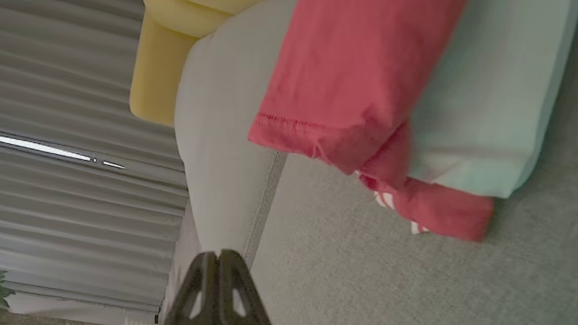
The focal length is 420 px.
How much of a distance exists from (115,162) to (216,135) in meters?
3.046

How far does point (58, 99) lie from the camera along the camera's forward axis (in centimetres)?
331.4

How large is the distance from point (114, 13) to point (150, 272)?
2312 millimetres

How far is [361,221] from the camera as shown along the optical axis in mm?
242

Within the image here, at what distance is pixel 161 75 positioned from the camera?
2.699 metres

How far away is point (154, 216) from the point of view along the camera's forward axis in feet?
12.288

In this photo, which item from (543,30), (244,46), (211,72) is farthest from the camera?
(211,72)

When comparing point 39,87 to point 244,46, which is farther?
point 39,87

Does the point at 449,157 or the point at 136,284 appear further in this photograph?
the point at 136,284

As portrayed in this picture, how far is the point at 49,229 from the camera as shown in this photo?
137.97 inches

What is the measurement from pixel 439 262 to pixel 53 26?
12.295ft

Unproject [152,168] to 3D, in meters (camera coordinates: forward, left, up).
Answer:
(3.638, 1.219, -0.043)

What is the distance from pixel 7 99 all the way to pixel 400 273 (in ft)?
12.710

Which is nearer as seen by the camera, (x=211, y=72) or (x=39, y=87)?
(x=211, y=72)

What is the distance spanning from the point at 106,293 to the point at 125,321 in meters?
0.413

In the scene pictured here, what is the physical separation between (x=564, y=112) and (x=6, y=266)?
14.445 feet

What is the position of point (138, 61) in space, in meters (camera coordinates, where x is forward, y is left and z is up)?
(2.684, 0.969, 0.653)

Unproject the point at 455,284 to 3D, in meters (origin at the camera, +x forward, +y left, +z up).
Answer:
(0.171, -0.065, -0.048)

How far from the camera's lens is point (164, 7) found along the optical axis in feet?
5.771

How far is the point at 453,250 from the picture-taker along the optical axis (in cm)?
17.8

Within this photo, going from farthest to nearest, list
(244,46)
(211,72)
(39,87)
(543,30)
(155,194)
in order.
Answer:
(155,194), (39,87), (211,72), (244,46), (543,30)

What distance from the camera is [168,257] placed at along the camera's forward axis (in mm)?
3852

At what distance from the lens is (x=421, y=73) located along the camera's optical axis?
157 mm
